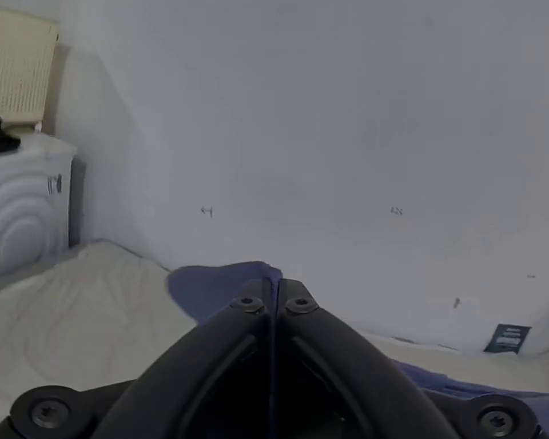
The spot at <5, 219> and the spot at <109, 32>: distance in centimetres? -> 86.3
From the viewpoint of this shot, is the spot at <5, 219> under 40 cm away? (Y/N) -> N
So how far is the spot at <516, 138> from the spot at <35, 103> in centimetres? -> 185.5
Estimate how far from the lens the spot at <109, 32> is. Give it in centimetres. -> 109.4
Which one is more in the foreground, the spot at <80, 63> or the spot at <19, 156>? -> spot at <19, 156>
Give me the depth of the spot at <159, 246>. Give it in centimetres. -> 129.4
